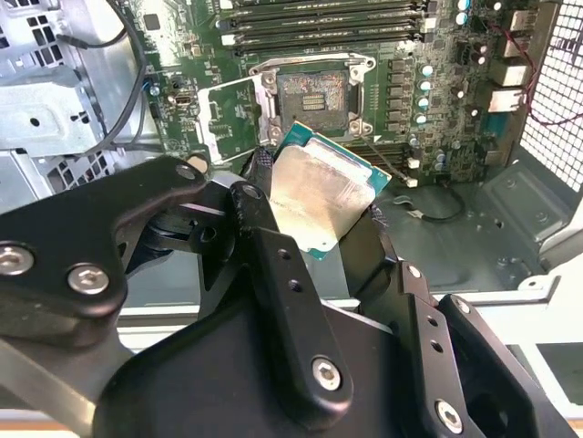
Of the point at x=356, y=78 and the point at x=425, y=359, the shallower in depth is the point at x=425, y=359.
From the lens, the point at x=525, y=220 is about 252 mm away.
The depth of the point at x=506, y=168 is 296 mm.
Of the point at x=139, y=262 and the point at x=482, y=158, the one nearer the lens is the point at x=139, y=262.
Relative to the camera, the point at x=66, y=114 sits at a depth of 236 mm.
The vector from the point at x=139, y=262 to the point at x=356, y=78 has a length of 253 mm.
